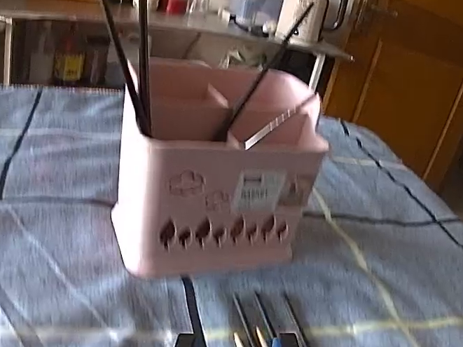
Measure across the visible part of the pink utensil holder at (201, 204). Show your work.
Physical span ~ 17.1 cm
Edge pixels: (210, 270), (232, 69)
Span in the image = sqrt((232 - 210)**2 + (270 - 69)**2) = 202 px
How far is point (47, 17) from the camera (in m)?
1.045
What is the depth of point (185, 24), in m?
1.251
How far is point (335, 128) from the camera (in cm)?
69.4
